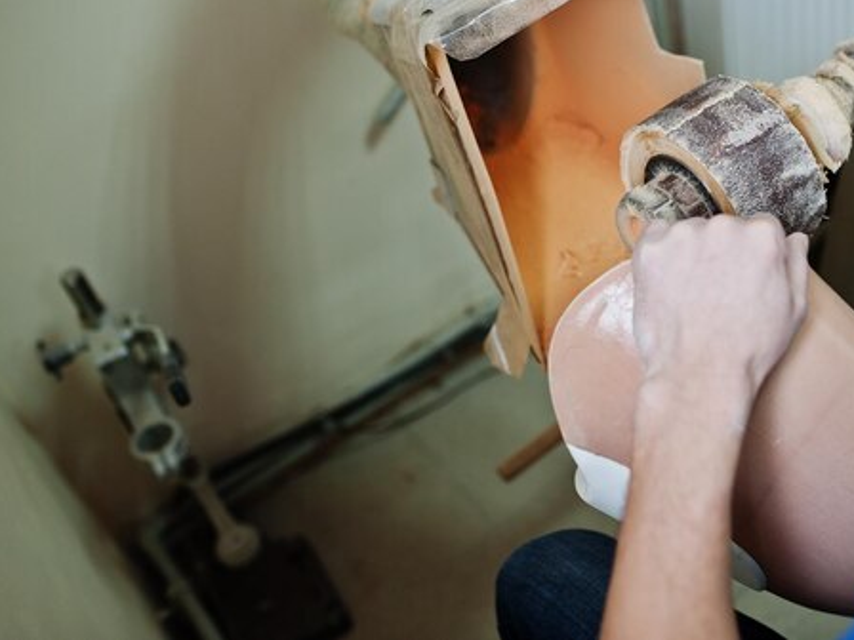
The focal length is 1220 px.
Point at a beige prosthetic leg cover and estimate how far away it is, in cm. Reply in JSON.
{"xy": [797, 452], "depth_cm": 70.1}
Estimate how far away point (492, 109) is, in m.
0.954
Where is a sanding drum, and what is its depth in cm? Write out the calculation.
Position in the image: (719, 162)
Edges: (622, 162), (816, 162)
Span in the image = 816 - 622 = 194 px
Physical span ≈ 11.7 cm
Distance from the camera = focal length · physical span / span in the image = 1220 · 11.7 / 194 = 73.6 cm
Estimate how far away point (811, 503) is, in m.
0.706
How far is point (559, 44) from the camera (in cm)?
92.9
